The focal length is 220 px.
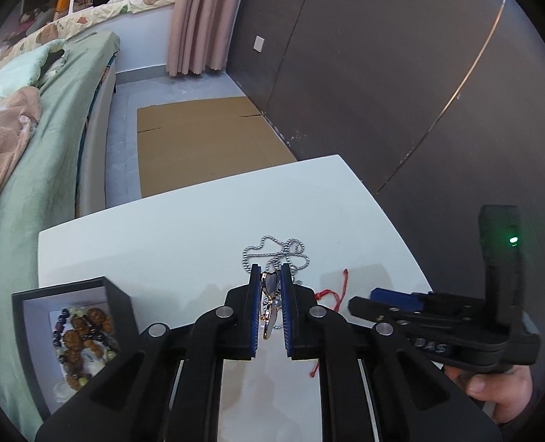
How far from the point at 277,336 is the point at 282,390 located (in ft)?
0.174

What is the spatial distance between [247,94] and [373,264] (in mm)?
1329

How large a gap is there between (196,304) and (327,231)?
16.4cm

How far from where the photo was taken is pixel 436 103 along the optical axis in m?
0.397

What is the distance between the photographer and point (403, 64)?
0.425 meters

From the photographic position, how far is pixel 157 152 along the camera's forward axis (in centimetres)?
81.6

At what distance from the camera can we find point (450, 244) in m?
0.475

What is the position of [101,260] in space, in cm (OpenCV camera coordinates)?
(-16.5, 3.9, 16.1)

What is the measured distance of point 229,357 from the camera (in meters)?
0.066

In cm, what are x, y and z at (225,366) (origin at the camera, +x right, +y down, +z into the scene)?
(-3.9, 12.3, 15.1)

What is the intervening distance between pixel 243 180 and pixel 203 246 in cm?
9.8

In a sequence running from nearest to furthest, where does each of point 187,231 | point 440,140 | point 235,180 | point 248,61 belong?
point 187,231 < point 235,180 < point 440,140 < point 248,61

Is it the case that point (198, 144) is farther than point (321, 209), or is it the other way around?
point (198, 144)

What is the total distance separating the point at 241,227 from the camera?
0.740ft

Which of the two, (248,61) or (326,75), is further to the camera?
(248,61)

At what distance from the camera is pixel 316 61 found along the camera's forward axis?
0.694 m

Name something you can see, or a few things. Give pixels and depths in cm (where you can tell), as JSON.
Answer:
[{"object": "gold-rimmed heart pendant", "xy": [269, 284]}, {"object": "white table", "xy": [183, 244], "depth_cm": 19.8}]

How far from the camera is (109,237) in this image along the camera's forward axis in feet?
0.574
